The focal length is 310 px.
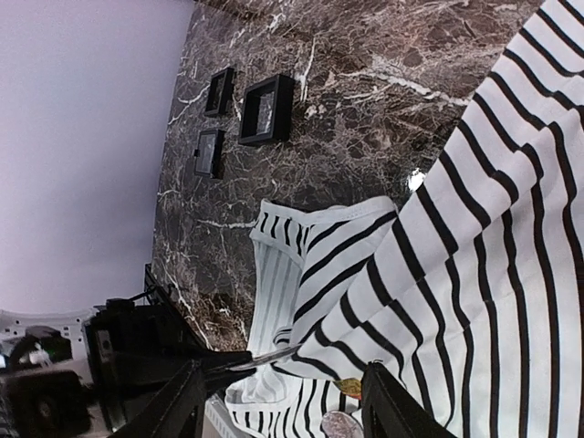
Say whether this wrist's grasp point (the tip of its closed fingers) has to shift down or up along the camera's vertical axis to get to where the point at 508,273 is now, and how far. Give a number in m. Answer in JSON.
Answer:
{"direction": "up", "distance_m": 0.023}

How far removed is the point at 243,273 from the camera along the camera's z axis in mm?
359

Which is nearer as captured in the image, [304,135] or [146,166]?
[304,135]

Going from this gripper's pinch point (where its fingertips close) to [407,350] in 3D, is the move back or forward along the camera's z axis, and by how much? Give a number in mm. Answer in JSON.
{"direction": "forward", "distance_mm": 83}

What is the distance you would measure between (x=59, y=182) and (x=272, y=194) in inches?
21.23

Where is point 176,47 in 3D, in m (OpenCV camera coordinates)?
(-0.266, -0.426, 0.666)

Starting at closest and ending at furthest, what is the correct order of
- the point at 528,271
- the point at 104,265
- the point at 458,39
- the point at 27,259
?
the point at 528,271
the point at 458,39
the point at 27,259
the point at 104,265

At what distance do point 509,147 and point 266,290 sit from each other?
10.00 inches

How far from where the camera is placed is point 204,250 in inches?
17.62

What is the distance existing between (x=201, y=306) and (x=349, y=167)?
1.078 feet

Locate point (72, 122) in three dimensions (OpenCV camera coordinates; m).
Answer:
(-0.466, -0.214, 0.559)

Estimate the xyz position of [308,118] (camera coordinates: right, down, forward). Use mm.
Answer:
(24, -95, 283)

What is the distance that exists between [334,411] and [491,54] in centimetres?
29.0

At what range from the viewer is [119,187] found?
2.136ft

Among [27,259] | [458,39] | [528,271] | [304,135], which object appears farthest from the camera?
[27,259]

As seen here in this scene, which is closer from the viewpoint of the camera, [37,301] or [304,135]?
[304,135]

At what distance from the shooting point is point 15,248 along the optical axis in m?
0.515

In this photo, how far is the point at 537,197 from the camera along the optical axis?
12.4cm

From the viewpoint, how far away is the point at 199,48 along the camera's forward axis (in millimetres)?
546

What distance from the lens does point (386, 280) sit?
13.3cm

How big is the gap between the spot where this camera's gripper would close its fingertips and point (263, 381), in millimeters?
248

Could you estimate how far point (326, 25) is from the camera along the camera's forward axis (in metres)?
0.266

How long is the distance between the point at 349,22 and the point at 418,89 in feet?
0.354

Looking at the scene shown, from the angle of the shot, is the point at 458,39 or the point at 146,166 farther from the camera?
the point at 146,166

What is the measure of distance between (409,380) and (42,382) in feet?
0.702

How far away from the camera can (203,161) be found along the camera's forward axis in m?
0.446

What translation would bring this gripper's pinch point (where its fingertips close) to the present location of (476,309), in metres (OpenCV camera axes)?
(0.111, 0.000, 0.059)
